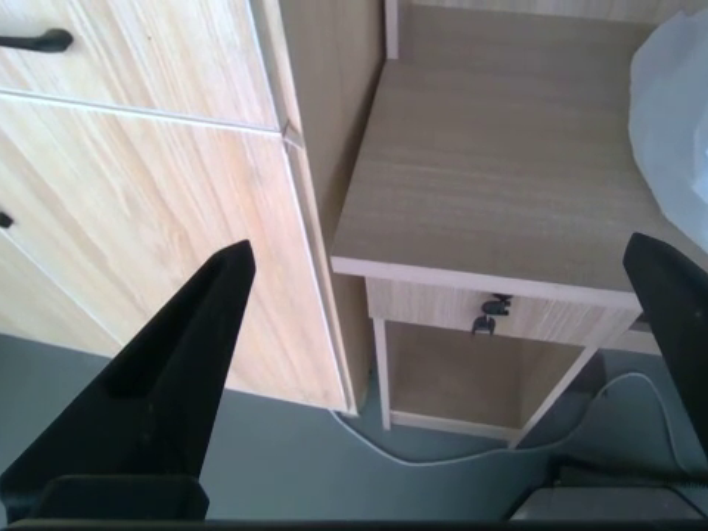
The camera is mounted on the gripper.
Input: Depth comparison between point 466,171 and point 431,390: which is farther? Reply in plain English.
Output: I'd go with point 431,390.
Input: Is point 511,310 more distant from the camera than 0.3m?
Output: Yes.
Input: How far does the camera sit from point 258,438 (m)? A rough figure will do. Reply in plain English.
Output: It's roughly 1.08m from the lens.
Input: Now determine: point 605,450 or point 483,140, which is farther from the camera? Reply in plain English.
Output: Farther: point 605,450
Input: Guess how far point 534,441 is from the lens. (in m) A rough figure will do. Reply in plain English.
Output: The depth is 1.03m.
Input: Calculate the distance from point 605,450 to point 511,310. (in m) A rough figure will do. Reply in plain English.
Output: Around 0.72m.
